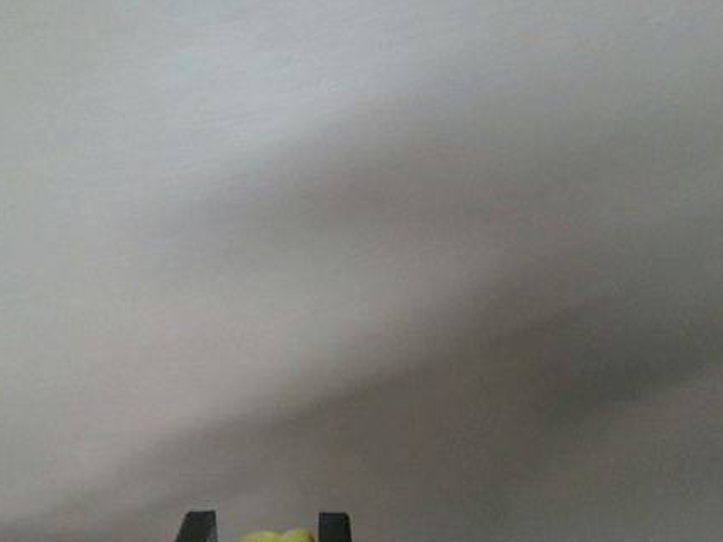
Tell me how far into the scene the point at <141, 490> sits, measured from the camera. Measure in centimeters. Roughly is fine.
22
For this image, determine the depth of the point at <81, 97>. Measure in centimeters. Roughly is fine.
19
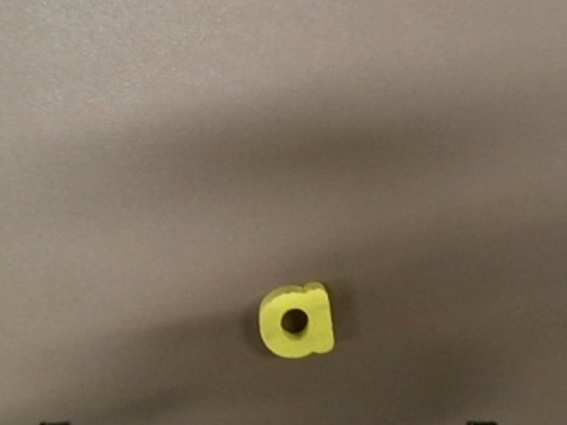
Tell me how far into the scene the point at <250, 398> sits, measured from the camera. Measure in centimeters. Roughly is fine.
24
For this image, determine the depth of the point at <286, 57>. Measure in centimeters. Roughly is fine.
22
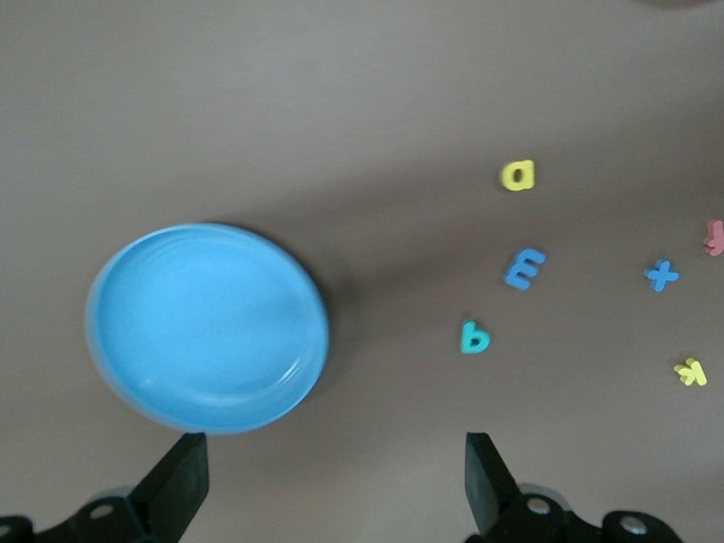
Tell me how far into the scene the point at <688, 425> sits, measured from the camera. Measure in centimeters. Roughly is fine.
47
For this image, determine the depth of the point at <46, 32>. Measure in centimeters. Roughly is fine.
31
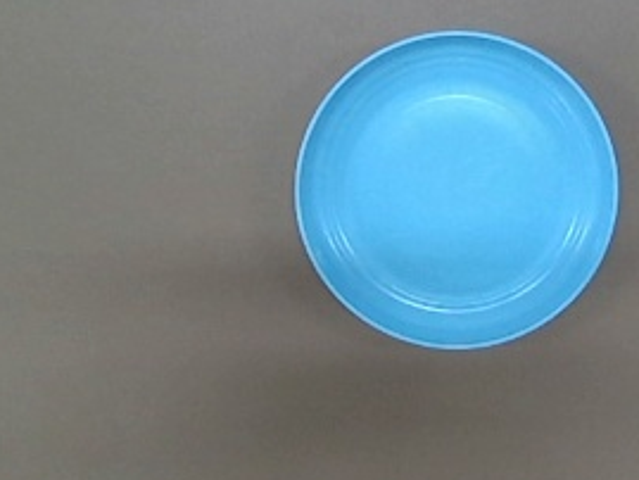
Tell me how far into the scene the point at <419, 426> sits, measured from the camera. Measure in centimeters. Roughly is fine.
62
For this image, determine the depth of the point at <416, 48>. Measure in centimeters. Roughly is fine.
55
